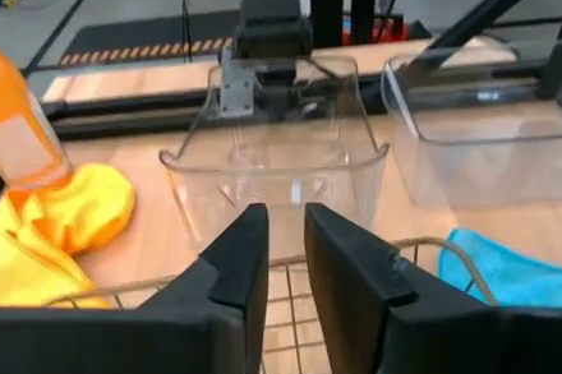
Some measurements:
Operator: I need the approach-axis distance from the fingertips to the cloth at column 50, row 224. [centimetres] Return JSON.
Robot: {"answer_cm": 29.1}
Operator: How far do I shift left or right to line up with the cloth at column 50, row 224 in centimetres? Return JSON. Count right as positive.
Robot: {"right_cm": -22.3}
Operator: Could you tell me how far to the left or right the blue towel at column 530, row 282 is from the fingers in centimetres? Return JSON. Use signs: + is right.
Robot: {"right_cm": 21.8}
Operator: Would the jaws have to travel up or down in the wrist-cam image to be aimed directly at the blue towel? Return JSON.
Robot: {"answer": "down"}
